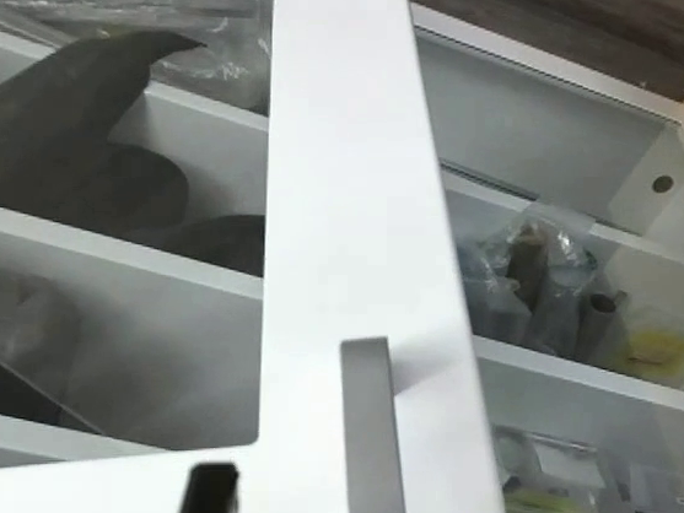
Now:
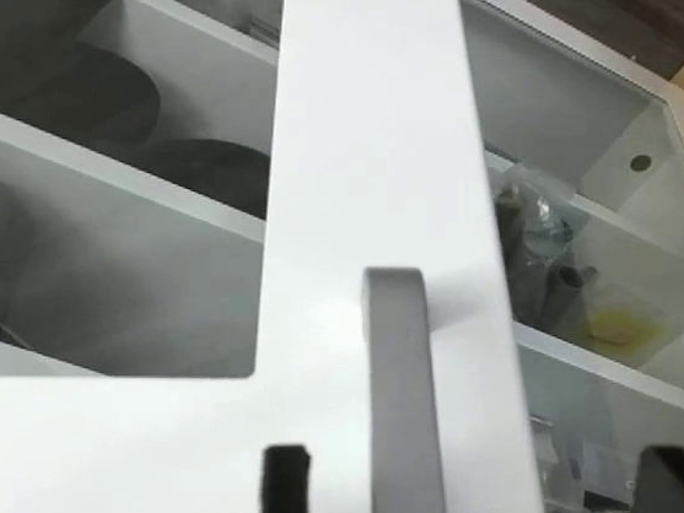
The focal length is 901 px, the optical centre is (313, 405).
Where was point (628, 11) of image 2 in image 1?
[631, 41]
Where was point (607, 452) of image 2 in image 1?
[657, 472]
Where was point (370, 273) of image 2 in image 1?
[343, 345]
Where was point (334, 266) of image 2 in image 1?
[323, 341]
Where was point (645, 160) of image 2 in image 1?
[666, 180]
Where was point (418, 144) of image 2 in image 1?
[392, 223]
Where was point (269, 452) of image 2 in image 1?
moved
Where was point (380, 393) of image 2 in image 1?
[358, 449]
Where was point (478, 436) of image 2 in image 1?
[453, 477]
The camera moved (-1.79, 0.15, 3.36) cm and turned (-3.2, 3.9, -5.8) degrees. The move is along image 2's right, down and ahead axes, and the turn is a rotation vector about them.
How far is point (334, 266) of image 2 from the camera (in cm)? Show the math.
In image 1: (323, 341)
Lens distortion: small
Corrected for the turn = (323, 341) rotated by (3.2, -3.9, 5.8) degrees = (271, 288)
Parallax in x = 271 - 334 = -63 px
Pixels from centre = 271 - 313 = -42 px
Depth = (focal length * move right - pixels from centre * move ahead) / parallax = (901 * (-1.79) - (-42) * 3.36) / (-63) = (-1612.79 - (-141.12)) / (-63) = -1471.67 / (-63) = 23.4 cm
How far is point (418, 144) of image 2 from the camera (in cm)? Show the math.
In image 1: (392, 223)
Lens distortion: small
Corrected for the turn = (392, 223) rotated by (3.2, -3.9, 5.8) degrees = (352, 177)
Parallax in x = 352 - 418 = -66 px
Pixels from centre = 352 - 313 = 39 px
Depth = (focal length * move right - pixels from centre * move ahead) / parallax = (901 * (-1.79) - 39 * 3.36) / (-66) = (-1612.79 - 131.04) / (-66) = -1743.83 / (-66) = 26.4 cm
